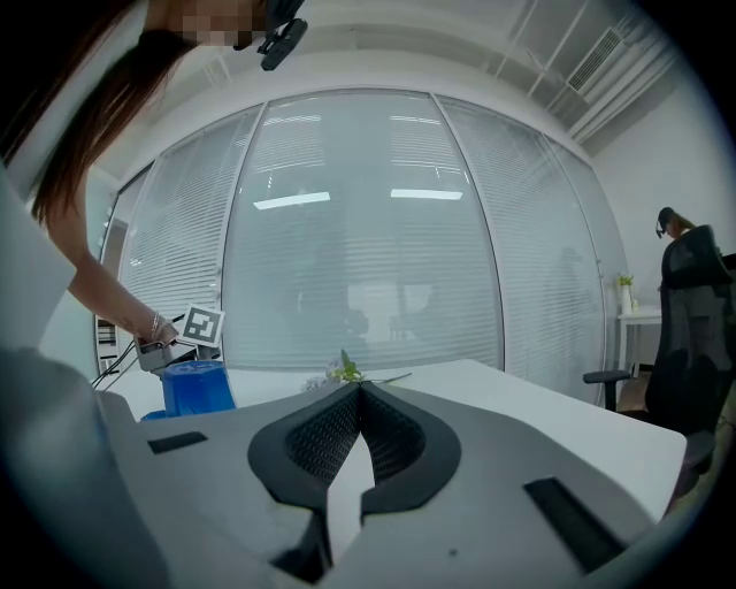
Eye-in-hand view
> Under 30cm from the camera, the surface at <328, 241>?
no
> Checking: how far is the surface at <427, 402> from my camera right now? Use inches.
about 3in
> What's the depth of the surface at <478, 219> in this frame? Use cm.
about 62cm
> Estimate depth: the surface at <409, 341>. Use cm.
about 56cm
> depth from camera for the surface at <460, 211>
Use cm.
about 62cm
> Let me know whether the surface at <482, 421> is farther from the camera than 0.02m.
yes
